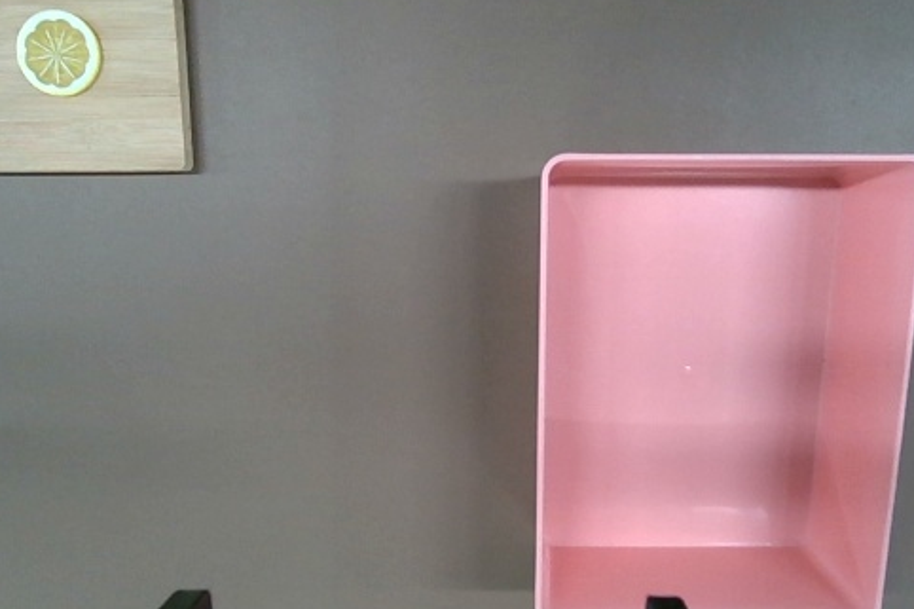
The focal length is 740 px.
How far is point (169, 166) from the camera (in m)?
0.537
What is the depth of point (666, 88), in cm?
53.2
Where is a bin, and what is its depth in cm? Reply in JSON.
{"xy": [873, 399], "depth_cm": 50.2}
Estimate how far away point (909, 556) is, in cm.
60.0
